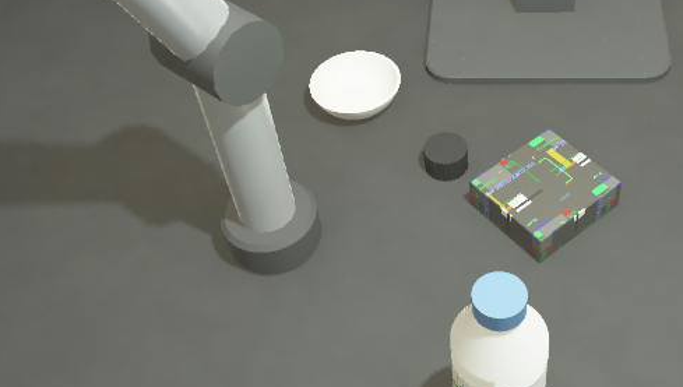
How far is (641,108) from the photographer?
73.6 centimetres

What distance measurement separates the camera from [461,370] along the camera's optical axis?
49.4cm

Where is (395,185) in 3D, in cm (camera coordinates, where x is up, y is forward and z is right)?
(0.7, 71.6, 4.5)

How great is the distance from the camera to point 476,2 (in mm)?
842

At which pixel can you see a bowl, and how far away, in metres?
(355, 84), 0.796 metres

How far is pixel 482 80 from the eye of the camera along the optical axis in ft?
2.546

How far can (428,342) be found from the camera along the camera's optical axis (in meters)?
0.616

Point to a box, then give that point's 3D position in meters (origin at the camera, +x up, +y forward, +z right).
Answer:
(544, 194), at (-0.001, 0.652, 0.153)

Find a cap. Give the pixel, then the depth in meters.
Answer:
[446, 157], 0.700 meters

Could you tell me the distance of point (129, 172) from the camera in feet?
2.513

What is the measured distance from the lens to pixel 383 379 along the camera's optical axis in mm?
602

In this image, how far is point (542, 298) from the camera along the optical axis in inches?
24.67

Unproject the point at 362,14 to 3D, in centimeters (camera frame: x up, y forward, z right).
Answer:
(17.8, 86.8, 2.1)

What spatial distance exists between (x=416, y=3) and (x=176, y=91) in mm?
251
